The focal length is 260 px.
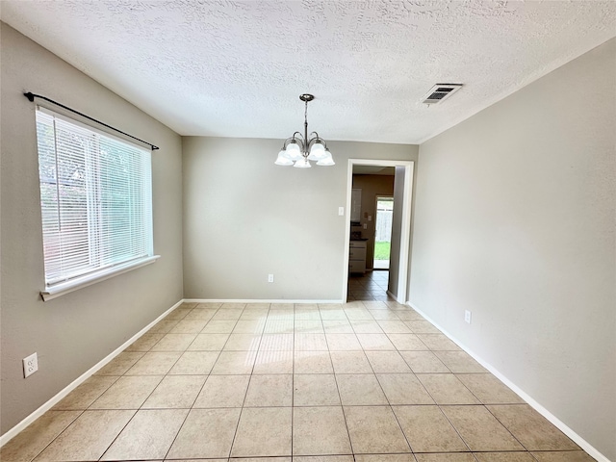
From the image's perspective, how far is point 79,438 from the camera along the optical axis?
147 cm

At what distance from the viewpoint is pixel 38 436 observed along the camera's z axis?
1469 millimetres

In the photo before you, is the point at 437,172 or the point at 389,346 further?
the point at 437,172

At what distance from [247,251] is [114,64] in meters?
2.40

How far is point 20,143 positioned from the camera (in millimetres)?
1456

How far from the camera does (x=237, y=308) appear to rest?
3.48 m

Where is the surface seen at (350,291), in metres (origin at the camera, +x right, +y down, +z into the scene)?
(0.75, 1.05, 4.45)

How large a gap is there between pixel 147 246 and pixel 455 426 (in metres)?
3.11

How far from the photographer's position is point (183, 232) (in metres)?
3.54

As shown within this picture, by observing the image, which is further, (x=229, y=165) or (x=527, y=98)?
(x=229, y=165)

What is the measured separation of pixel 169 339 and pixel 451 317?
2966 mm

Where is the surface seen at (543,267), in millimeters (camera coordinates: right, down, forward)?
(1595, 245, 1729)

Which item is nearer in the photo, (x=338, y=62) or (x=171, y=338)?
(x=338, y=62)

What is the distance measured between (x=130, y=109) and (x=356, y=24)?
221 cm

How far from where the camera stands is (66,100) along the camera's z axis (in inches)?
68.8

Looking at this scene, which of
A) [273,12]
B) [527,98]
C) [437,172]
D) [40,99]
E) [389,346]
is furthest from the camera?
[437,172]

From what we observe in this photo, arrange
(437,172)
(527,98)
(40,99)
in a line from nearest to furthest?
(40,99) < (527,98) < (437,172)

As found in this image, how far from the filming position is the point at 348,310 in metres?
3.50

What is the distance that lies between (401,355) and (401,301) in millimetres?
1497

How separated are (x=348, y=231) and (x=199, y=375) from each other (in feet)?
8.18

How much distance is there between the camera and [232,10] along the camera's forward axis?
124 centimetres

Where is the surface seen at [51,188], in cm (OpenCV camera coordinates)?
(-165, -28, 164)

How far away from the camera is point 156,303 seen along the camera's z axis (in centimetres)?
296
